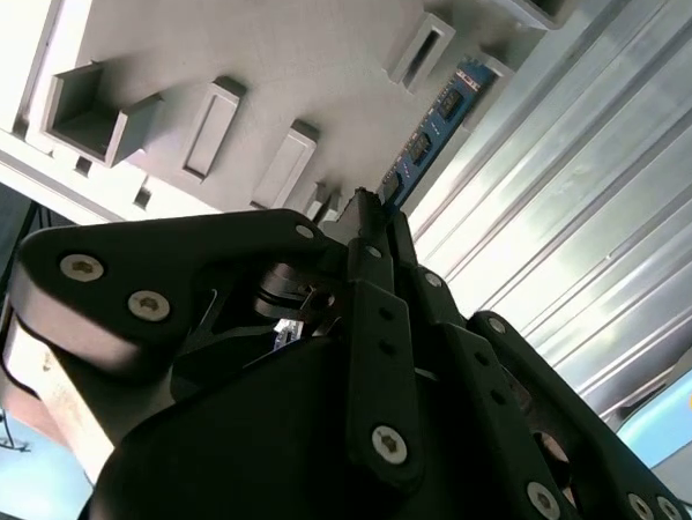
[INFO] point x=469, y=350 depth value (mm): 97
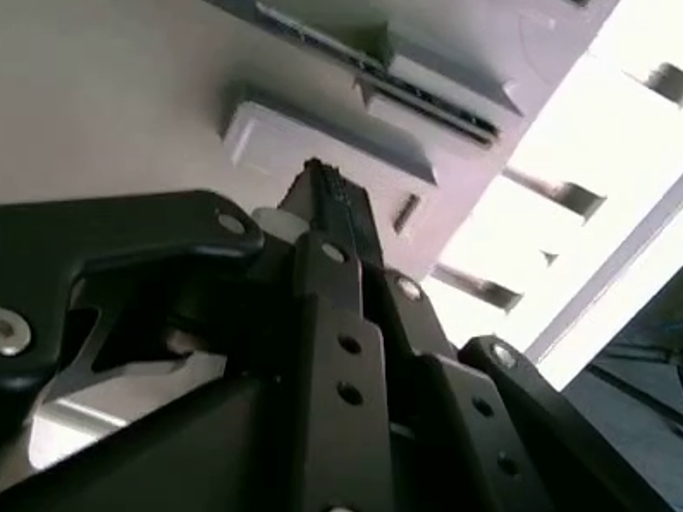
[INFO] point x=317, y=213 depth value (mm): 143
